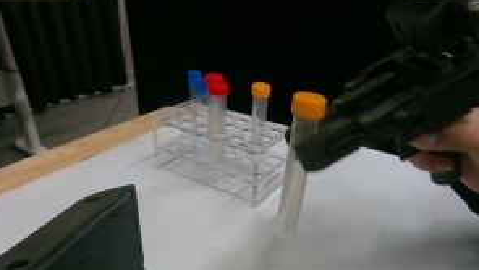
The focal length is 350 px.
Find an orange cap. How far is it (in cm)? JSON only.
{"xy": [309, 102], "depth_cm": 21.9}
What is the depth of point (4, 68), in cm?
146.2
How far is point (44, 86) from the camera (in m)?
2.098
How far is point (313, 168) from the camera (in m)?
0.231
